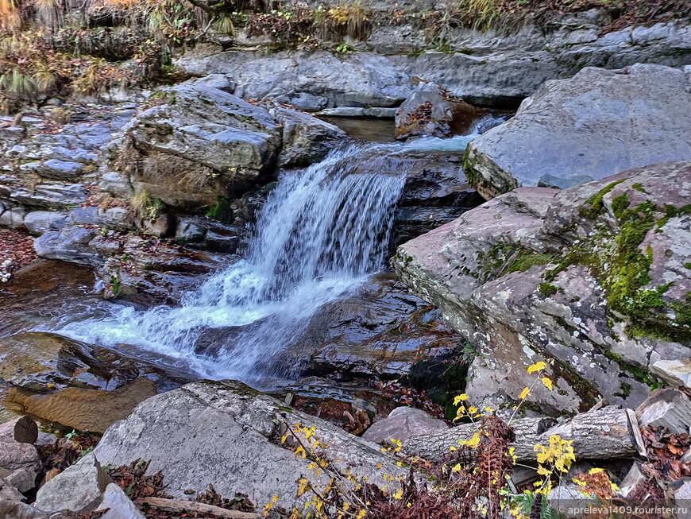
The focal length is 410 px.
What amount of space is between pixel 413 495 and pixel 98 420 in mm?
3624

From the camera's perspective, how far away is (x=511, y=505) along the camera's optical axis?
1.87 meters

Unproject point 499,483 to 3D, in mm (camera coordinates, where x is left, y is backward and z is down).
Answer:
(-645, -1728, 935)

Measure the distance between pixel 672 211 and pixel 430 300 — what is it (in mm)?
2049

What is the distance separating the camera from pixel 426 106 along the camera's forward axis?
904 centimetres

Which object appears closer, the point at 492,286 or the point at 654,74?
the point at 492,286

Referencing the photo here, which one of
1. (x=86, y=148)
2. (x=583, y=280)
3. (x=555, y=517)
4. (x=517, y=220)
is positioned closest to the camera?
(x=555, y=517)

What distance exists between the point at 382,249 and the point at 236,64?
819cm

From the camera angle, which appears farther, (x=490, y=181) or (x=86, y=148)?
(x=86, y=148)

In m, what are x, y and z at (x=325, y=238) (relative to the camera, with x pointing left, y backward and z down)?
(0.34, -7.04, -0.35)

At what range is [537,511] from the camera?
1784mm

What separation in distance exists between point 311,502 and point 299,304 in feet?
13.5

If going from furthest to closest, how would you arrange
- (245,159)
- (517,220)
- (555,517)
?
1. (245,159)
2. (517,220)
3. (555,517)

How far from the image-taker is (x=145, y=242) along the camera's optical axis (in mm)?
7828

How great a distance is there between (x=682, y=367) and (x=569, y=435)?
0.66 m

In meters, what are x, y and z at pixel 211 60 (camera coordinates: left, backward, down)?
(3.85, -11.90, -5.71)

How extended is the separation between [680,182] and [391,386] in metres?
3.14

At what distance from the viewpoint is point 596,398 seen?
2.74 metres

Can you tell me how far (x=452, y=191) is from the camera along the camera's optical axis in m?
6.61

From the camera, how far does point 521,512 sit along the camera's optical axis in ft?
6.05

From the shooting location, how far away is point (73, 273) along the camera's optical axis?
7816mm

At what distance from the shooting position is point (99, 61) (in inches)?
473

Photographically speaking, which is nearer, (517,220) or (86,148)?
(517,220)
